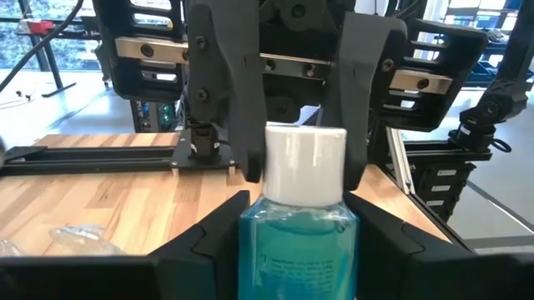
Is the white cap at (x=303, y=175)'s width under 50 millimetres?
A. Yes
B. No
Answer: A. Yes
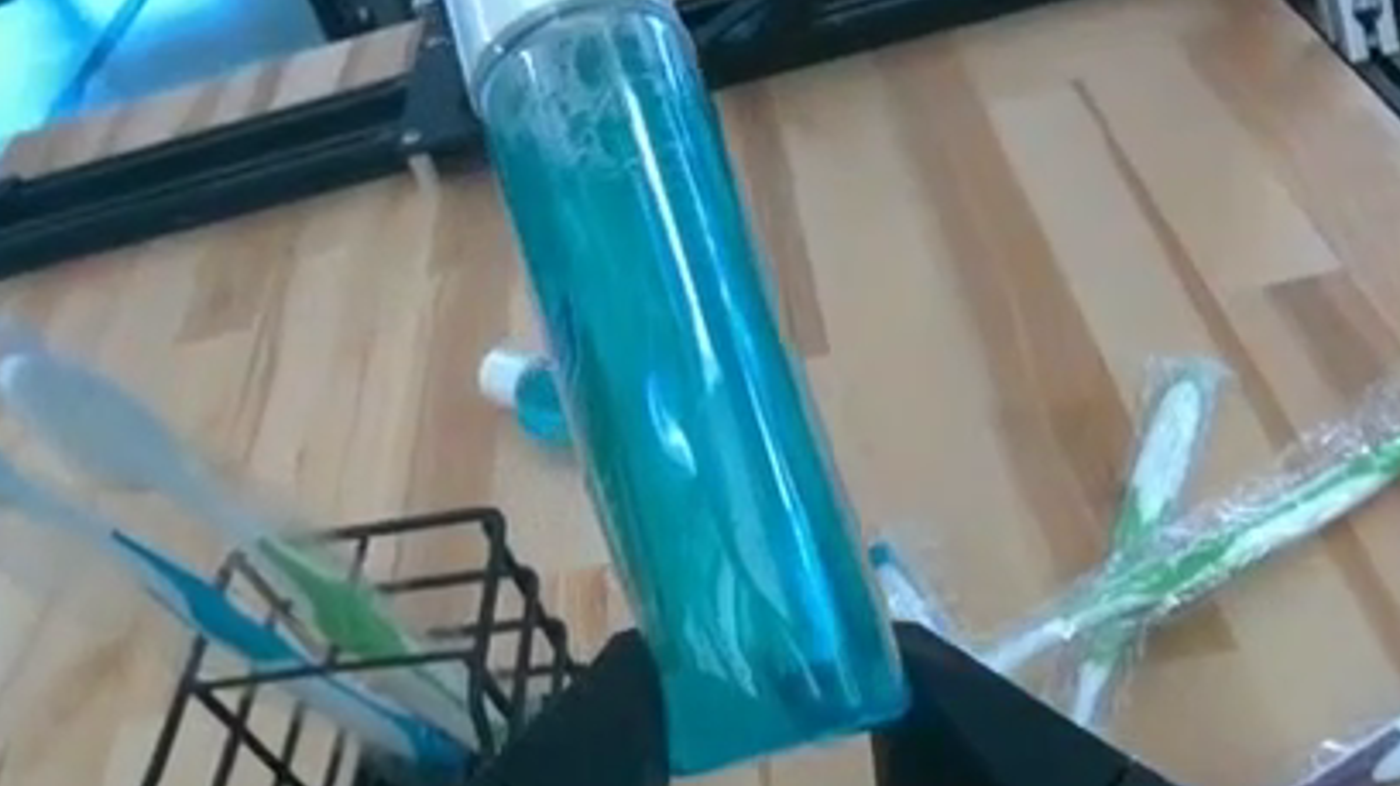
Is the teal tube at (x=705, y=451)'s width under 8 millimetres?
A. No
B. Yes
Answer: A. No
